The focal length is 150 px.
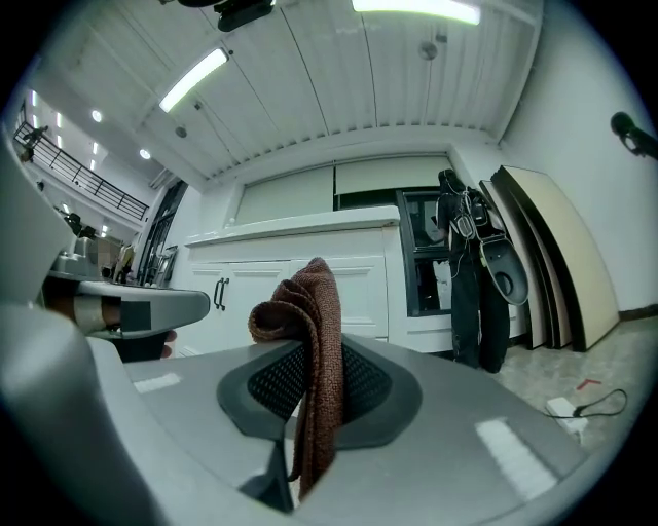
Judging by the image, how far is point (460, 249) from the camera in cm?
93.2

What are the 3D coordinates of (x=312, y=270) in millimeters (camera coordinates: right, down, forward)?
(-12, 9, 110)

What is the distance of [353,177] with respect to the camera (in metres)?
2.05

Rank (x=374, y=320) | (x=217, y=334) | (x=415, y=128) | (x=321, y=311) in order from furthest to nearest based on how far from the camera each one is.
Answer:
1. (x=415, y=128)
2. (x=217, y=334)
3. (x=374, y=320)
4. (x=321, y=311)

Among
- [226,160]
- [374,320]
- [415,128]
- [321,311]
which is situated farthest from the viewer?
[226,160]

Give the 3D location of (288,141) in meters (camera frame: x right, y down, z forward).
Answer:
(-0.656, -1.895, 2.125)

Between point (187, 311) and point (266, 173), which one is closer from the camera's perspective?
point (187, 311)

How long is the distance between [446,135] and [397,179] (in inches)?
43.12

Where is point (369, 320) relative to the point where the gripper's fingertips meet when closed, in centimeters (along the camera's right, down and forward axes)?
(11.6, 11.4, 28.6)

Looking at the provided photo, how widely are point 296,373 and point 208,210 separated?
3496mm

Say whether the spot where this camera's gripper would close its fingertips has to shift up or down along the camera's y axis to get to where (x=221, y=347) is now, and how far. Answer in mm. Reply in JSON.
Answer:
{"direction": "down", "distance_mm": 287}

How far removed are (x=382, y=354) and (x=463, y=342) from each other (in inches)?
50.11

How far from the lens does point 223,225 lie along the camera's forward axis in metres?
2.21

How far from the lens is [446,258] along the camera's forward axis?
1491mm

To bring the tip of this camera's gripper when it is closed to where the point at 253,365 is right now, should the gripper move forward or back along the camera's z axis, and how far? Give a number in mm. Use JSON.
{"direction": "back", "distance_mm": 48}

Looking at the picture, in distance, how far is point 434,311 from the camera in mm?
1340

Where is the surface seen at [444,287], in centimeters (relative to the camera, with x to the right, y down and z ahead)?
(126.1, 31.9, 144.6)

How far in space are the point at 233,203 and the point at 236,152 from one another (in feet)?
3.18

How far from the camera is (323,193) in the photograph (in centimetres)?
209.1

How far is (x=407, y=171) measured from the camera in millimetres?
1851

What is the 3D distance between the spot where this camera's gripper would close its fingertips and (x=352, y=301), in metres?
0.33

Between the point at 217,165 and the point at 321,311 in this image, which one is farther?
the point at 217,165

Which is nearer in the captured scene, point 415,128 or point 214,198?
point 415,128

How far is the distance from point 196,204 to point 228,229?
349.4 cm

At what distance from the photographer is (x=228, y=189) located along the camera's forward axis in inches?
97.69

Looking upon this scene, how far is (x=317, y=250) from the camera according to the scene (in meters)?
0.49

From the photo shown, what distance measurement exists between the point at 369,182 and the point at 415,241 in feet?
3.30
